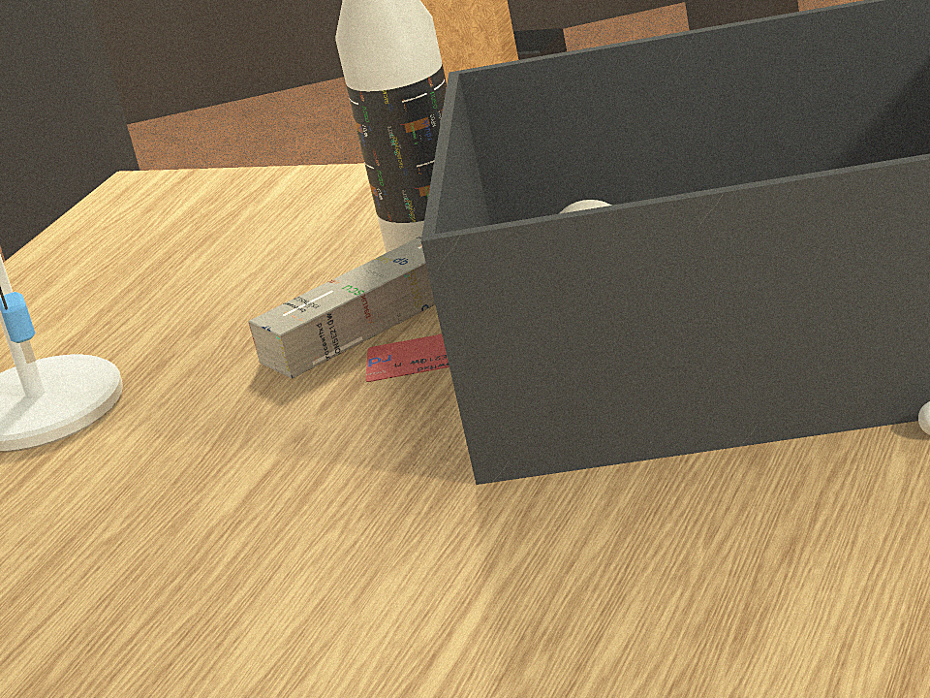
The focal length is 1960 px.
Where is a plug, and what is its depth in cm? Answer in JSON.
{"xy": [18, 323], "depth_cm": 125.4}
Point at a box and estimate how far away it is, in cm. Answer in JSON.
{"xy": [344, 311], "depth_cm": 143.1}
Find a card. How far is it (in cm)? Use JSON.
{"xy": [406, 358], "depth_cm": 141.0}
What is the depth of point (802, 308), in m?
1.167
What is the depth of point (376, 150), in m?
1.510
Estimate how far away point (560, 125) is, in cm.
143.2
